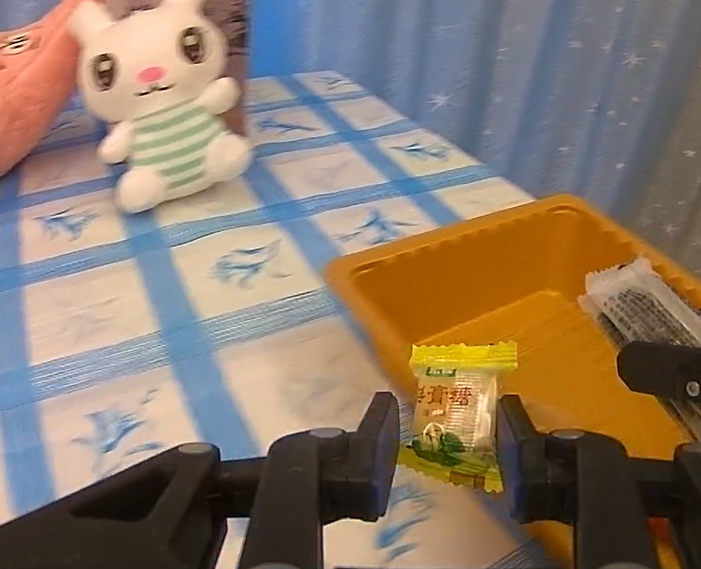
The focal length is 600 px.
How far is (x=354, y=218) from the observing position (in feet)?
1.595

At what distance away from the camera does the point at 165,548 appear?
67 millimetres

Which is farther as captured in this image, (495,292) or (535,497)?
(495,292)

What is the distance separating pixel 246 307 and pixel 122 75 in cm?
20.6

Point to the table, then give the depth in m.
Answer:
[65, 317], 0.371 m

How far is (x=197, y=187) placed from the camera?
18.79 inches

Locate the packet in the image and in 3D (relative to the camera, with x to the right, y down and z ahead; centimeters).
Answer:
(651, 309), at (11.1, 1.0, 20.4)

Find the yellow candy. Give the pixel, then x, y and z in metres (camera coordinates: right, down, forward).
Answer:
(458, 413), at (0.028, 0.034, 0.153)

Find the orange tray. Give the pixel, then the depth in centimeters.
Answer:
(466, 269), 38.3 centimeters

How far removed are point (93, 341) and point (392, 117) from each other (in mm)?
425

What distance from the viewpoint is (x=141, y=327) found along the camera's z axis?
1.219ft

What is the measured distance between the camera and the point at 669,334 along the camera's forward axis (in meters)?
0.196

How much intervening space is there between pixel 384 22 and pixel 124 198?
0.467 meters

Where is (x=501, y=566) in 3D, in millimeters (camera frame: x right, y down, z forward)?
(68, 138, 262)

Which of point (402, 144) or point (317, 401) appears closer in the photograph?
point (317, 401)

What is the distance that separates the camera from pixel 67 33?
447 mm

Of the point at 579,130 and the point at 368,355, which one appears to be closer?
the point at 368,355

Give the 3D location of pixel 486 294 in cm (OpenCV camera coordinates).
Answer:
(9.1, 0.7, 40.0)

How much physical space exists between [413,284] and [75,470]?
8.87 inches

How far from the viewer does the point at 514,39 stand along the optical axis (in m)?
0.763

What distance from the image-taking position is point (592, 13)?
2.663 feet
